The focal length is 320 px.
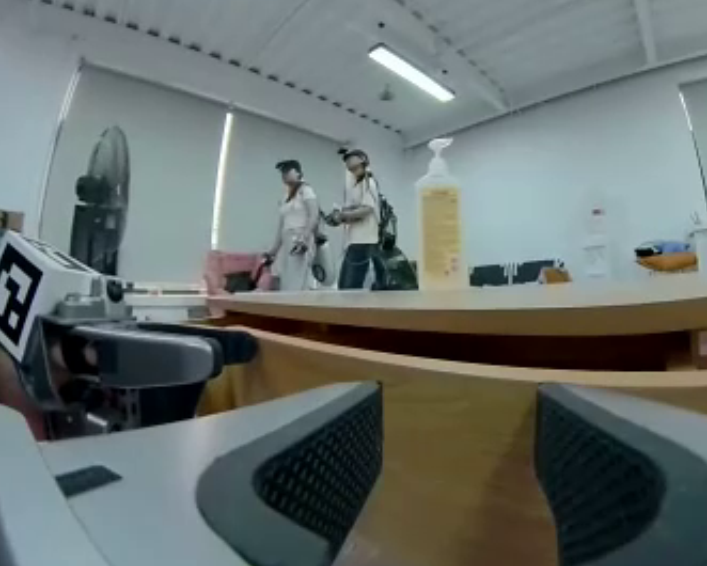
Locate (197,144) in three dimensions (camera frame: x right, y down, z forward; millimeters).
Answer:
(-1776, -1422, 3391)

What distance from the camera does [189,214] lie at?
3.40 m

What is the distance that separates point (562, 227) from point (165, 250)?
4251 mm

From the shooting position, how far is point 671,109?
1945 millimetres

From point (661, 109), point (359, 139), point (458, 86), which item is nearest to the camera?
point (661, 109)

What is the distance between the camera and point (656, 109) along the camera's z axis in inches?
81.59

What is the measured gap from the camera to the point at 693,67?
5.426ft

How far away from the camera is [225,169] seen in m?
3.58

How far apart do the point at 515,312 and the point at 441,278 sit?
1.336ft

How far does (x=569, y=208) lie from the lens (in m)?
2.98

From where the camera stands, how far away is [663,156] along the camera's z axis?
2104mm

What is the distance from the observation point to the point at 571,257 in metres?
3.00

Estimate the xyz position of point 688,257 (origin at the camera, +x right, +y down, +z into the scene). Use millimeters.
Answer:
(2755, -97, 1752)

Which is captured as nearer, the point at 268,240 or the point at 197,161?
the point at 197,161

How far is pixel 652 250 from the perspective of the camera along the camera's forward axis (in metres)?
2.10

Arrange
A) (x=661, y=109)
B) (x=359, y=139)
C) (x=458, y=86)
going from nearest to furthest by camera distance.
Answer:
(x=661, y=109) < (x=458, y=86) < (x=359, y=139)

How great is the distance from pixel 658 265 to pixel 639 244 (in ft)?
1.90

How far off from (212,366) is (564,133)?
13.542ft

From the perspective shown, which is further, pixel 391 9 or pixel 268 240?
pixel 268 240

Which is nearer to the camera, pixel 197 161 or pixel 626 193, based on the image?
pixel 626 193

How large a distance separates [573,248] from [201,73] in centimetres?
455.4

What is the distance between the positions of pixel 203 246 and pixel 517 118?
4.04 metres

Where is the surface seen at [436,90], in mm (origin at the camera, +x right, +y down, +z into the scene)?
(776, -2018, 2937)
